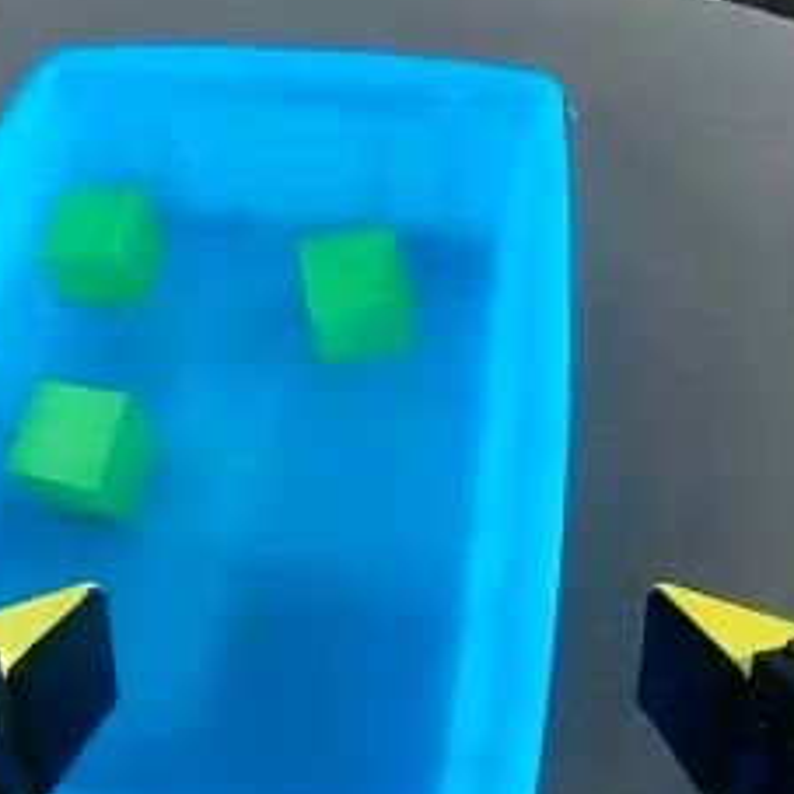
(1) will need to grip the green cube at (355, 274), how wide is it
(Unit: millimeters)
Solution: 29 millimeters
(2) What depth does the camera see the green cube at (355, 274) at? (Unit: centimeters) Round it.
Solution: 21 centimeters
